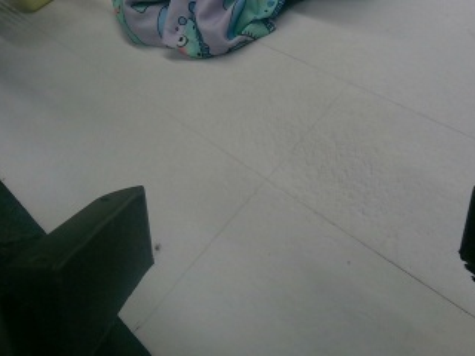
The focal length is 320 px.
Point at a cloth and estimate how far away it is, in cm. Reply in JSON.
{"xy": [199, 25], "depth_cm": 23.7}
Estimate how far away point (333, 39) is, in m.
0.246
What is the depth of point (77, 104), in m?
0.252
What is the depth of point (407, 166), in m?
0.189
